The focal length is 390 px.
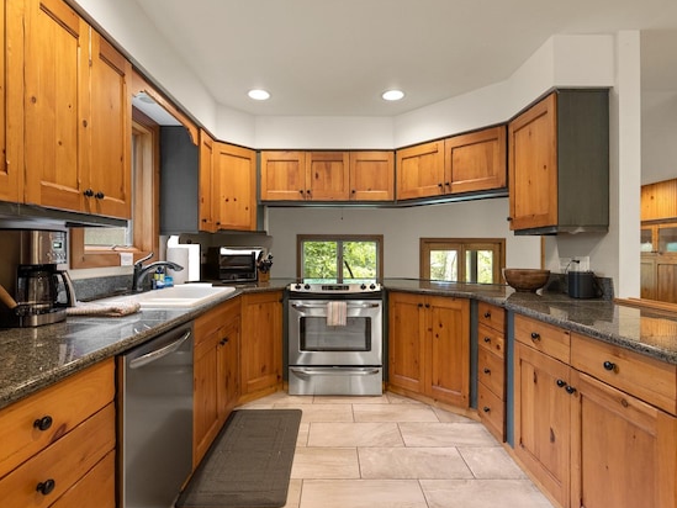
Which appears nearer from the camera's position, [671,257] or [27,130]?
[27,130]

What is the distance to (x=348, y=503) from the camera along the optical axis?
1.82m

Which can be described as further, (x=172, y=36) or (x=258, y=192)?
(x=258, y=192)

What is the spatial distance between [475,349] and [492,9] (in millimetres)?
2051

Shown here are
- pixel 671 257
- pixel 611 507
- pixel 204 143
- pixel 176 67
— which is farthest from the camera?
pixel 671 257

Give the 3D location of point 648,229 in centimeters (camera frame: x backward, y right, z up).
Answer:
(-676, 528, 41)

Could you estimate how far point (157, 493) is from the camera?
149cm

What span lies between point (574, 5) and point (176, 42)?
2204 mm

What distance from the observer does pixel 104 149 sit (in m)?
1.70

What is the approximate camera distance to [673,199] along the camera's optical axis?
243 inches

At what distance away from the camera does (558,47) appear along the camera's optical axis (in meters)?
2.30

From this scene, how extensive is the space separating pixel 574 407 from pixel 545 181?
4.46 ft

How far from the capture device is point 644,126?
385cm

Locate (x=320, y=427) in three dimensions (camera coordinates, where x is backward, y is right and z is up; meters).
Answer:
(-2.58, -0.12, -1.14)

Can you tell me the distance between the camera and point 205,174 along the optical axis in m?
3.03

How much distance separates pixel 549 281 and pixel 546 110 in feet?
3.81

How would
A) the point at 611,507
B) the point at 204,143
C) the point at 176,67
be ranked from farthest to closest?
the point at 204,143
the point at 176,67
the point at 611,507

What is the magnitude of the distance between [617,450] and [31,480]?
1718 mm

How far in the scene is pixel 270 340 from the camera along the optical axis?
317 cm

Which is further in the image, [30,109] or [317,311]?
[317,311]

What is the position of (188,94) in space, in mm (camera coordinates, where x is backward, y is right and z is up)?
(-2662, -1033, 1095)

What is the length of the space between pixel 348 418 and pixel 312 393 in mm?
506

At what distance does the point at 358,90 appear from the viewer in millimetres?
3026
